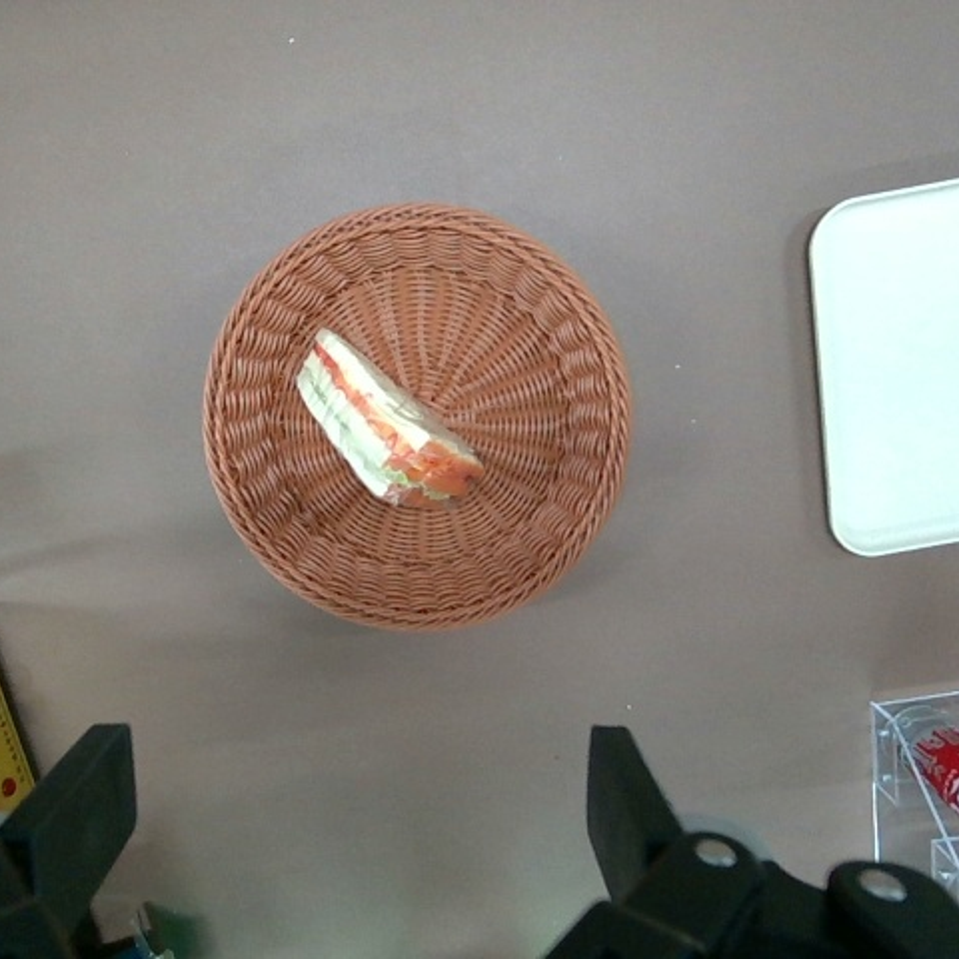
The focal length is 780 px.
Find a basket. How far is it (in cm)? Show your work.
Location: (570, 500)
Edges: (204, 417), (630, 417)
Span in pixels = 630 - 204 = 426 px
Physical span ≈ 29.2 cm
Distance = focal length × physical span / span in pixels = 780 × 29.2 / 426 = 53.5 cm
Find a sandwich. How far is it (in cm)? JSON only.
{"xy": [386, 422], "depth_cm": 47.7}
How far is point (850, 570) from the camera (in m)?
0.604
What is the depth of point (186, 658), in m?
0.628
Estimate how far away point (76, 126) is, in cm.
54.7
